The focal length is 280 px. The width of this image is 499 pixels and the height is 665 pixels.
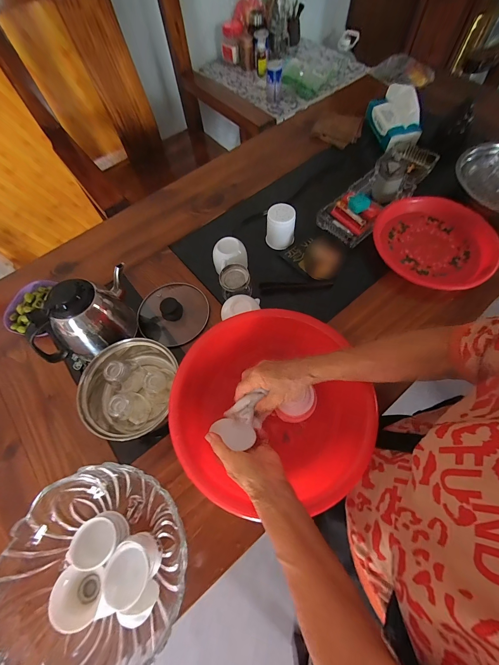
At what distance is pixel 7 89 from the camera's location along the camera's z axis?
39.54 inches

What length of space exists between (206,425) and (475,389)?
13.79 inches

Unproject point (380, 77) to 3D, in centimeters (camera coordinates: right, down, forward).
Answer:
(43.2, -84.2, 91.3)

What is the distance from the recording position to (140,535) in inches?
14.87

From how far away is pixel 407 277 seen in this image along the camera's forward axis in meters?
0.575

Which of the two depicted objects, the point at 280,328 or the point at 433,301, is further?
the point at 433,301

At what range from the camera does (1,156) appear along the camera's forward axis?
1.130m

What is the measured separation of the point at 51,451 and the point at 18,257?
1355 mm

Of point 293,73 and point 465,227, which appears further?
point 293,73

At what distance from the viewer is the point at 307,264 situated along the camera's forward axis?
2.003 ft

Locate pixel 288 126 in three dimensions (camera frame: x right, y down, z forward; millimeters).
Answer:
(107, -560, 750)

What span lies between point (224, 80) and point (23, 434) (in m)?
1.557

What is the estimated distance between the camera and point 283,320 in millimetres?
474

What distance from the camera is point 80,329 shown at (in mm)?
482

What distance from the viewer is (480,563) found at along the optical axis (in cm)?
20.2

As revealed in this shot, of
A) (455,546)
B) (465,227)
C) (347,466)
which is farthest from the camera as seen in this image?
(465,227)

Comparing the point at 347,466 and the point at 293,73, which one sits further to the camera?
the point at 293,73

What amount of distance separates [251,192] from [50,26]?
95.4 cm

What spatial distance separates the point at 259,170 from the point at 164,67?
36.37 inches

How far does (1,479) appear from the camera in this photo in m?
0.478

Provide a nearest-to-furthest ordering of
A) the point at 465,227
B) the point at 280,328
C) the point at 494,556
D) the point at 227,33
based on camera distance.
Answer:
the point at 494,556 < the point at 280,328 < the point at 465,227 < the point at 227,33

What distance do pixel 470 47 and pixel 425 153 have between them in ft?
5.327

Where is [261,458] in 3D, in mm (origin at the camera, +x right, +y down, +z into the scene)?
(17, 173, 379)
